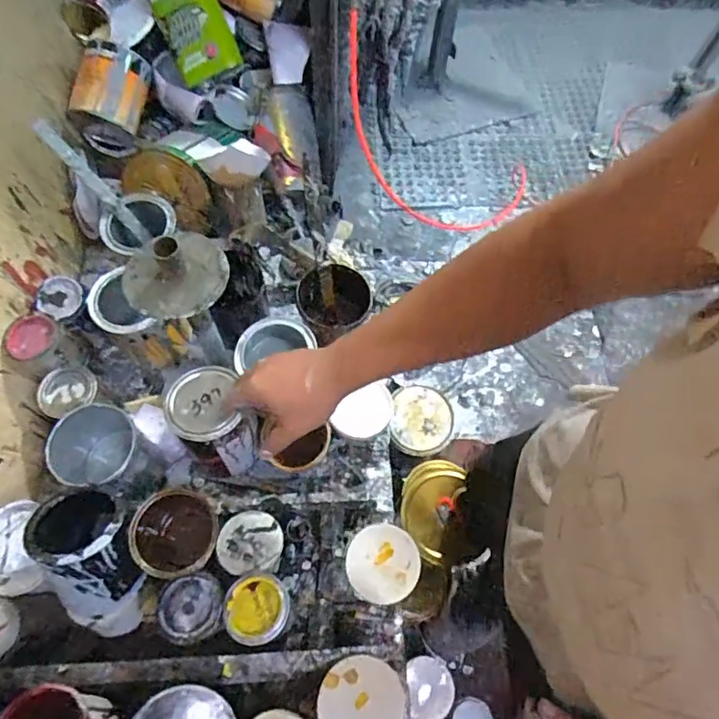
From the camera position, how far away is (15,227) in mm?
752

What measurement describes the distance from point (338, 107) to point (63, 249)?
1.931ft

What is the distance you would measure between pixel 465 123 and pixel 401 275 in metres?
0.74

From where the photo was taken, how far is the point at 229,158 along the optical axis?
815 millimetres

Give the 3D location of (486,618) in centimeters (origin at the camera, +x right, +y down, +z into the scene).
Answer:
(29.9, 60.8, 123.6)

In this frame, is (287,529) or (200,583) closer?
(200,583)

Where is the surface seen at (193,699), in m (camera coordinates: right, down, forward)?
(-0.175, 0.359, 0.555)

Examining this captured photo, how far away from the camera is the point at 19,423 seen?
0.73 meters

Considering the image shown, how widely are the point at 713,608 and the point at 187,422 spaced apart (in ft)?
1.84

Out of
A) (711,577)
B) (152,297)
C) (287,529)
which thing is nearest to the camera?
(711,577)

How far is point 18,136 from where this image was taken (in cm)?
76.1

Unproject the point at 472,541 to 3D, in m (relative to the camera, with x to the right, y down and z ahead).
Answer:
(0.193, 0.312, 0.900)

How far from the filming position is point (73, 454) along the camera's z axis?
72.4cm

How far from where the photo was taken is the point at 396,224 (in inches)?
69.55

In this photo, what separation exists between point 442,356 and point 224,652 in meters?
0.42

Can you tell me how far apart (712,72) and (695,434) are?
2.33 metres

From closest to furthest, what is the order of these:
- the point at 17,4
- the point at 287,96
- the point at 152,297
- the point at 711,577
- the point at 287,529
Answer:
the point at 711,577 → the point at 152,297 → the point at 287,529 → the point at 17,4 → the point at 287,96

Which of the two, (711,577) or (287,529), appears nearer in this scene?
(711,577)

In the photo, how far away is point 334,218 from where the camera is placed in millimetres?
1289

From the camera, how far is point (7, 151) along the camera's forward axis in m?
0.74

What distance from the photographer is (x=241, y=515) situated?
2.224ft

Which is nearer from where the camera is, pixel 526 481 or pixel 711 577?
pixel 711 577

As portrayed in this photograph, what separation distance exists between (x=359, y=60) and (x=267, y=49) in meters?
0.18
